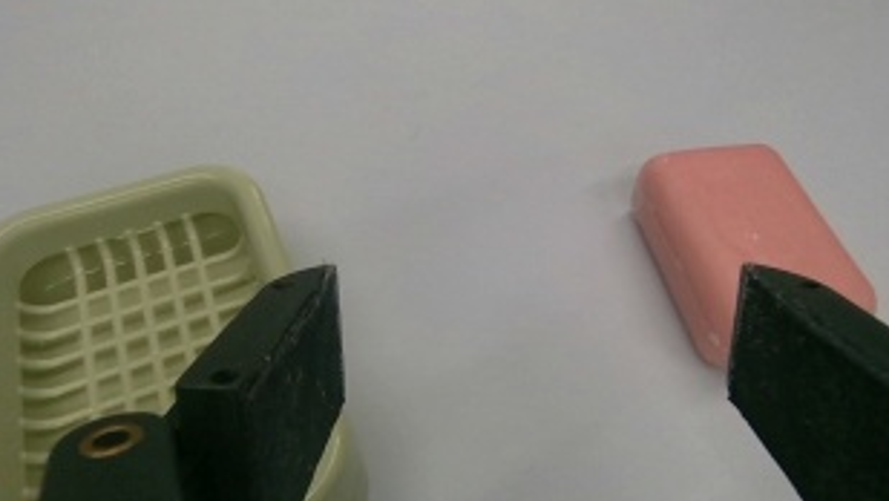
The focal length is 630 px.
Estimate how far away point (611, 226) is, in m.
0.234
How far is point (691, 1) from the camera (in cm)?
33.4
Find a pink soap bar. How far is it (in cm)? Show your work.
Location: (723, 208)
Edge pixels: (667, 279), (815, 209)
Apparent span = √((815 − 667)² + (279 − 209)²) = 164 px
Real span ≈ 5.3 cm
Depth = focal length × real span ÷ apparent span = 630 × 5.3 ÷ 164 = 20.4 cm
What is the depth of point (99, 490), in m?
0.059
